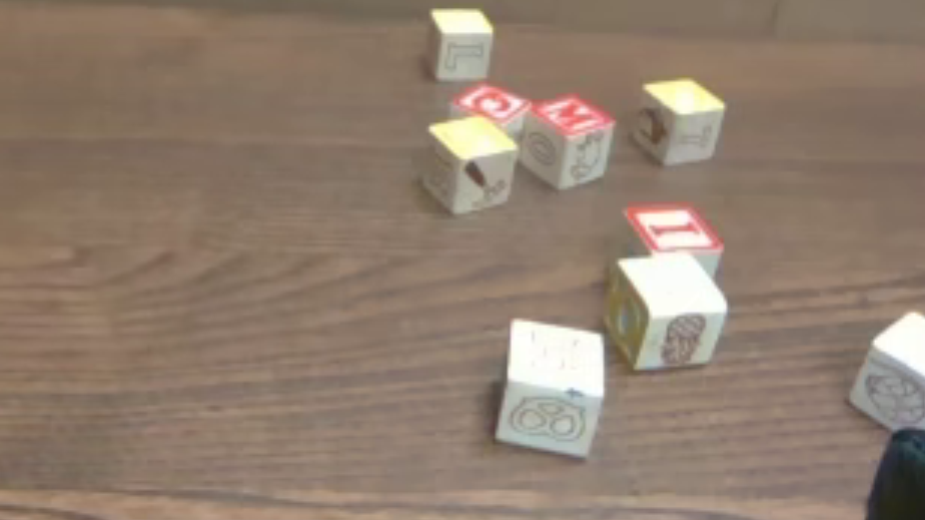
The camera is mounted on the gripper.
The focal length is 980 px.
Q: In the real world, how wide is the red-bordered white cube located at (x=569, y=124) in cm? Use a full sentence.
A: The span of the red-bordered white cube located at (x=569, y=124) from edge to edge is 3.9cm.
